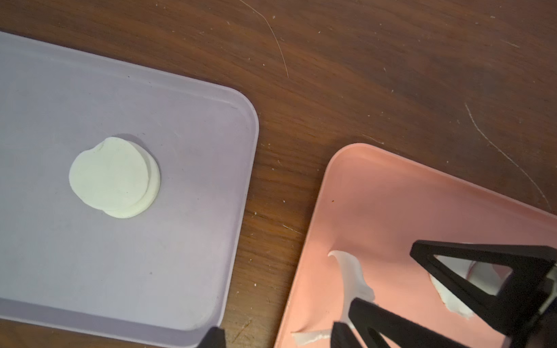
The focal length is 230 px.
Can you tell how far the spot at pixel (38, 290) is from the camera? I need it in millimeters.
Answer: 179 millimeters
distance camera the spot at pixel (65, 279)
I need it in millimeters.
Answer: 184 millimeters
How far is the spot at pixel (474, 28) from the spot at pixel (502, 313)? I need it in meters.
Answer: 0.28 meters
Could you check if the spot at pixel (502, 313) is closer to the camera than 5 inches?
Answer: no
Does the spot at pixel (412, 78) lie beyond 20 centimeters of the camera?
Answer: yes
